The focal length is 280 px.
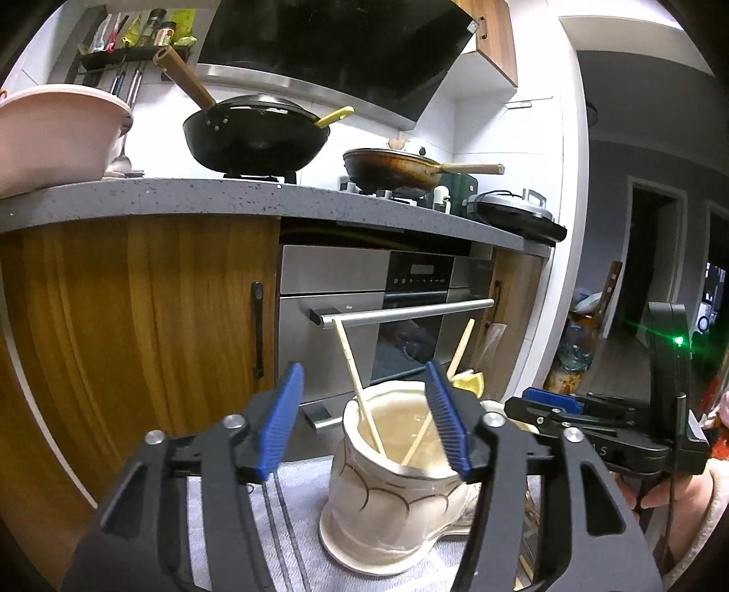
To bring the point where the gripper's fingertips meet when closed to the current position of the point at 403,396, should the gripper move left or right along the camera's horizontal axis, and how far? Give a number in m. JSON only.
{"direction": "right", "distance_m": 0.028}

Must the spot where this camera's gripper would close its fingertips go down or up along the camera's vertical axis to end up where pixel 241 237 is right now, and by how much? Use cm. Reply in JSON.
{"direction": "up", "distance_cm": 11.7}

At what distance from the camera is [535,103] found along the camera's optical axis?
83.3 centimetres

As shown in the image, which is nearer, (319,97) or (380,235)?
(380,235)

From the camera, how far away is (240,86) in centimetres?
67.1

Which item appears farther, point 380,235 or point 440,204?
point 440,204

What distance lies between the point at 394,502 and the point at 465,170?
2.467 feet

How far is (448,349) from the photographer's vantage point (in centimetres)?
70.7

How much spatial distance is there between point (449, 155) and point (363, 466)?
1.482 metres

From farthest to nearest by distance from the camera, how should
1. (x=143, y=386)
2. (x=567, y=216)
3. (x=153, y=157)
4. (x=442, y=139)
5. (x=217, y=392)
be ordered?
1. (x=442, y=139)
2. (x=567, y=216)
3. (x=153, y=157)
4. (x=217, y=392)
5. (x=143, y=386)

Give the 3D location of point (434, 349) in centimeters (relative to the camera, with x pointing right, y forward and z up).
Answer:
(18.1, 66.9, -12.6)

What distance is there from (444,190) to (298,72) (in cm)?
72.3

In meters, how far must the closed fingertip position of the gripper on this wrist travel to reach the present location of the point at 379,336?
0.419

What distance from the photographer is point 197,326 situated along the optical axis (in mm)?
342

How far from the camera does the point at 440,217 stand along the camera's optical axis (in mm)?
508

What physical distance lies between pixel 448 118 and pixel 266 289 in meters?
1.360

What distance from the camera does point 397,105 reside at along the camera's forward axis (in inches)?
36.26

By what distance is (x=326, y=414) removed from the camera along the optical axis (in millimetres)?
516

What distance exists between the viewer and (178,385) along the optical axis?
1.126 ft

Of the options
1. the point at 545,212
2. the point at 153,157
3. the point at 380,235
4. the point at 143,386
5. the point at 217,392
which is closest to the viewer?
the point at 143,386

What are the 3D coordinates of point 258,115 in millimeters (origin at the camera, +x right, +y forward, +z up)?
(-190, 415, 340)

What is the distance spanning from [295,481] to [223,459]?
22.7 centimetres

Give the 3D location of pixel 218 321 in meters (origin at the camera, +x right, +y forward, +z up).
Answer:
(-0.201, 0.359, -0.032)

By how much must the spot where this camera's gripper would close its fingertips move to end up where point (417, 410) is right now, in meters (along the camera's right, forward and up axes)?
(0.038, 0.047, -0.041)

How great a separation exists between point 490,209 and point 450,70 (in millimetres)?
752

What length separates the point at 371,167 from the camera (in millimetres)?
729

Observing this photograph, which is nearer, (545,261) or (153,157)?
(153,157)
